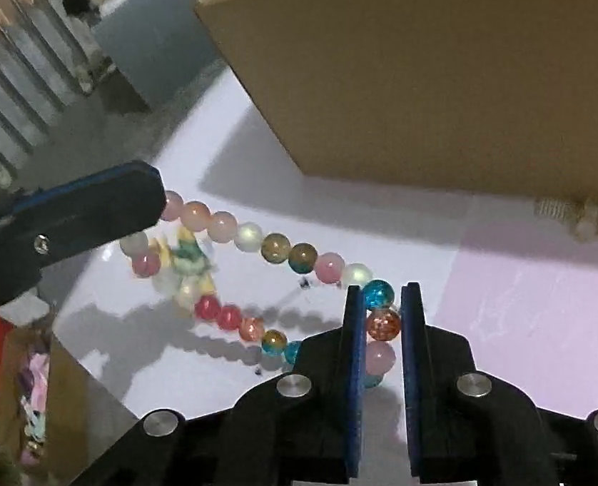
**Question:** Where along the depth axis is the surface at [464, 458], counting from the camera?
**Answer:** 6.5 cm, roughly.

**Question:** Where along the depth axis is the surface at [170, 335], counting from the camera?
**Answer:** 23.2 cm, roughly.

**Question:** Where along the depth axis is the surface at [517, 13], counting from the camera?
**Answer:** 9.7 cm, roughly.

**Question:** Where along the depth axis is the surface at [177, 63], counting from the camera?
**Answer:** 140.3 cm, roughly.

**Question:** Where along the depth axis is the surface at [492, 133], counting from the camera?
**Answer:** 14.6 cm, roughly.

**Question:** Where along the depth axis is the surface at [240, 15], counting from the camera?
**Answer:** 14.2 cm, roughly.

